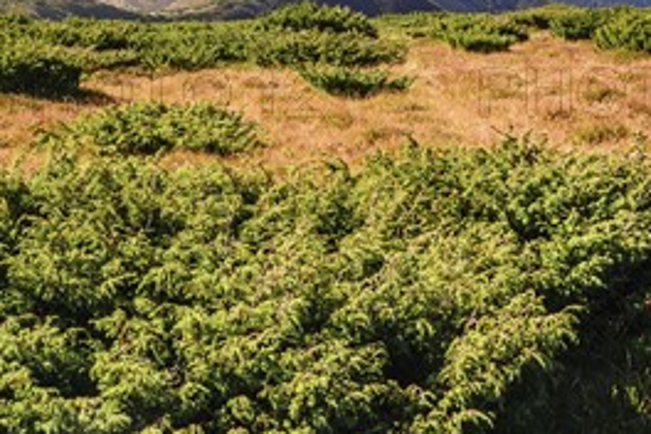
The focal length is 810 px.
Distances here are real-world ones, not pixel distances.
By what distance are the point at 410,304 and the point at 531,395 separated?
88cm

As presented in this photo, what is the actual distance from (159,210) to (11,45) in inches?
564

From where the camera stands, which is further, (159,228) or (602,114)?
(602,114)

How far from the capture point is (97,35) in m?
24.9

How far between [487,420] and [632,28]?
70.6 ft

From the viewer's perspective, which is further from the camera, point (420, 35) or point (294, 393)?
point (420, 35)

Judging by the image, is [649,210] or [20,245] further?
[649,210]

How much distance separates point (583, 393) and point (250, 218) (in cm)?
258

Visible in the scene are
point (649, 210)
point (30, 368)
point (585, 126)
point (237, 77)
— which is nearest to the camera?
point (30, 368)

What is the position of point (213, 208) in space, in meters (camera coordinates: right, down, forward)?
(-0.82, -0.07, 5.80)

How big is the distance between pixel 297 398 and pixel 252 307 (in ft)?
2.15

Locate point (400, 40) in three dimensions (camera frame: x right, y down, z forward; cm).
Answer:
(242, -583, 2667)

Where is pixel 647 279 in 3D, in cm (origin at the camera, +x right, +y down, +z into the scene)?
(232, 44, 627)

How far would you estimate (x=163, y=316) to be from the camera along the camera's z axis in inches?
185

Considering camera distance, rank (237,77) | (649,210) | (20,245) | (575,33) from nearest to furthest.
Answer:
(20,245)
(649,210)
(237,77)
(575,33)

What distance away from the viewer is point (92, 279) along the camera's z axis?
484 centimetres

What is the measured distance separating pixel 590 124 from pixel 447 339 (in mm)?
10536

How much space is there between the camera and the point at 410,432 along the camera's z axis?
13.8 feet

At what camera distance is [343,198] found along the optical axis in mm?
6470

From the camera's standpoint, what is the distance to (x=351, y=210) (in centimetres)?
636

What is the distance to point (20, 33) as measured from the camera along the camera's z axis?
2342 centimetres

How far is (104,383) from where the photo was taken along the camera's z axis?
4.11 metres

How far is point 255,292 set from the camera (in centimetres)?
470
